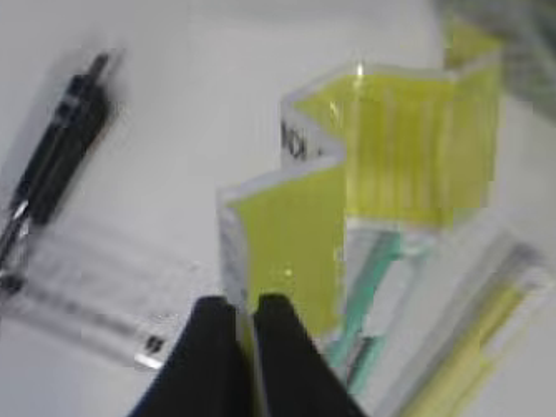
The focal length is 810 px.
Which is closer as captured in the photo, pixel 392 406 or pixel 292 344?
pixel 292 344

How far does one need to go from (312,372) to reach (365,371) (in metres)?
0.20

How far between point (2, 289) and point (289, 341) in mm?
183

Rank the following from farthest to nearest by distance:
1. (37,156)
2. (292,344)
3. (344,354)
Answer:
(344,354) → (37,156) → (292,344)

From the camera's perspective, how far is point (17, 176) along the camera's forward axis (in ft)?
0.87

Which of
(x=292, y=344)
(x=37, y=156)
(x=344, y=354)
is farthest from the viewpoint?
(x=344, y=354)

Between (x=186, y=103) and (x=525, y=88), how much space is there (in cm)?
10.9

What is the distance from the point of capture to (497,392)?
30.6 cm

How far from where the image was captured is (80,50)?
0.26m

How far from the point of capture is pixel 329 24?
274 millimetres

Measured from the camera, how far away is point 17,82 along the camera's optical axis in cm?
26.0

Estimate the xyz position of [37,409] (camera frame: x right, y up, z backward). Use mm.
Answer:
(-81, -68, -279)

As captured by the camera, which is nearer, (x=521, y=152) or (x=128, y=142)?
(x=128, y=142)

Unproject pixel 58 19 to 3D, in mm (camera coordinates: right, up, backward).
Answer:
(-71, 61, -259)

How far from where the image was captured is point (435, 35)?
0.28 meters

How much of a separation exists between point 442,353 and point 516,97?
0.311 feet

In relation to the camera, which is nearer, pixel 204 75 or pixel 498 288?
pixel 204 75

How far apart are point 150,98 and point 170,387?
0.617ft

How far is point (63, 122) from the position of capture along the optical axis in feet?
0.84

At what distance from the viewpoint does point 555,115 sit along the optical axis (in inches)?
11.13

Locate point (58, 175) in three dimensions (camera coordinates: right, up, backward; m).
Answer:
(-0.071, 0.011, -0.260)

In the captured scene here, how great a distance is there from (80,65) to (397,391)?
0.16 metres

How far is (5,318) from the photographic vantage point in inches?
10.72
